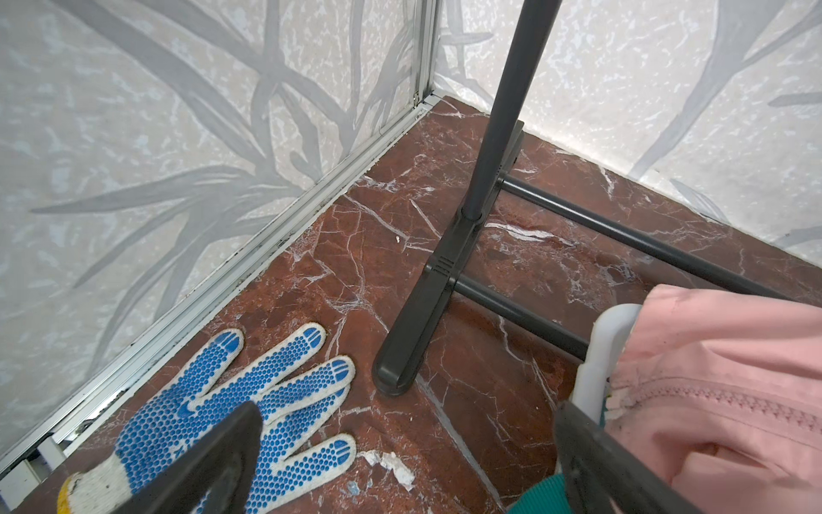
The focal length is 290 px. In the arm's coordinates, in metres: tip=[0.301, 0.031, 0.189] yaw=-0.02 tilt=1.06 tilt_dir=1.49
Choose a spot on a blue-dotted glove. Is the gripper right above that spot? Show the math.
Blue-dotted glove: at (298, 404)
Spot straight below the gripper: (387, 443)
Error right in the image ~ -0.076 m
Error up in the image ~ 0.025 m
Image right, in the arm's axes = (cos(yaw), sin(yaw)) = (cos(-0.02), sin(-0.02)) = (1.000, -0.020)
Image up, in the arm's axes = (-sin(yaw), cos(yaw)) = (0.020, 1.000)
Move = error right * image right + error up * image up = -0.076 * (1.000, -0.020) + 0.025 * (0.020, 1.000) = (-0.075, 0.027) m
Target = tip + move = (0.301, 0.031) + (-0.075, 0.027) = (0.226, 0.058) m
Distance to move = sqrt((-0.075)**2 + 0.027**2) = 0.080 m
Lined up (within 0.02 m)? 0.080 >= 0.02, so no
